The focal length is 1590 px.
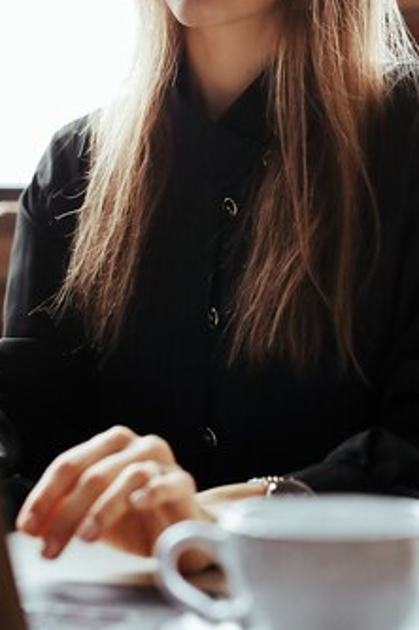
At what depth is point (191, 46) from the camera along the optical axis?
1.72 metres

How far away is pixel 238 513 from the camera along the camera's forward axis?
70 centimetres

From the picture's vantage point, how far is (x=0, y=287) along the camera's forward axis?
235 cm

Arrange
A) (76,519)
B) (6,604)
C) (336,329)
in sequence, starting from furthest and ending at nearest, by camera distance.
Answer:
(336,329) > (76,519) > (6,604)

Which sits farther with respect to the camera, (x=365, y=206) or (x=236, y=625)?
(x=365, y=206)

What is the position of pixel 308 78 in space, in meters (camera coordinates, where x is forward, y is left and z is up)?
(1.62, -0.10, 0.24)

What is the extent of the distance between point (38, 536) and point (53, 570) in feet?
0.11

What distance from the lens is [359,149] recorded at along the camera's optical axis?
1563 mm

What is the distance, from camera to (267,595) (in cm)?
67

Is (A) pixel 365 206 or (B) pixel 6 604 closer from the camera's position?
(B) pixel 6 604

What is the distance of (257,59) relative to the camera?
5.50ft

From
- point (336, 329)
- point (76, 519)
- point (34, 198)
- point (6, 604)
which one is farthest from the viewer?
point (34, 198)

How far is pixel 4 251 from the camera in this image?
2.36 m

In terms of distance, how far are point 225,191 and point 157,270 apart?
4.3 inches

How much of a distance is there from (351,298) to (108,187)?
33 cm

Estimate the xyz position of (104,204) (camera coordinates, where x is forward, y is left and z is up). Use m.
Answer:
(1.70, 0.11, 0.12)

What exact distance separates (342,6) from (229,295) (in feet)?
1.08

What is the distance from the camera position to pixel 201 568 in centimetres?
100

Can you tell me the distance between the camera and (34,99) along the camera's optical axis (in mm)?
2576

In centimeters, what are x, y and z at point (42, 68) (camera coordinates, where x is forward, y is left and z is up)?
(257, 27, 40)

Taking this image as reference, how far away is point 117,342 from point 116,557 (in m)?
0.62

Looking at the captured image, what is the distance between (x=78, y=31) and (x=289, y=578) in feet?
6.56
